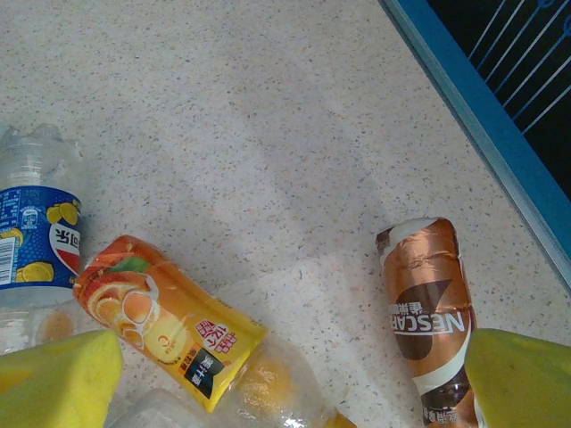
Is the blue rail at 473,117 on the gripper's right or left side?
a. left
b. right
b. right
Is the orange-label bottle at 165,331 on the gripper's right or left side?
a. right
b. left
b. left
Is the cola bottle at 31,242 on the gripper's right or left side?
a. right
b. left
b. left
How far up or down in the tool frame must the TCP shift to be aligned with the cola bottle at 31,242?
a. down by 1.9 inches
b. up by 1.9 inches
a. down by 1.9 inches
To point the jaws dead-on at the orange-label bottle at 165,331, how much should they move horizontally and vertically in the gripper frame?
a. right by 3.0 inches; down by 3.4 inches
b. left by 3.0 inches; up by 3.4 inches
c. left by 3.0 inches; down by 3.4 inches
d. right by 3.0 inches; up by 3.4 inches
c. left by 3.0 inches; down by 3.4 inches
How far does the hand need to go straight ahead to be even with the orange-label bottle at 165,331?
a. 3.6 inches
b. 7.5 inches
a. 3.6 inches
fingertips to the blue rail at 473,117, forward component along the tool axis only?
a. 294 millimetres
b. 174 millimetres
a. 294 millimetres
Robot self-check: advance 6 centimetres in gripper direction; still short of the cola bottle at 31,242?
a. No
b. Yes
b. Yes
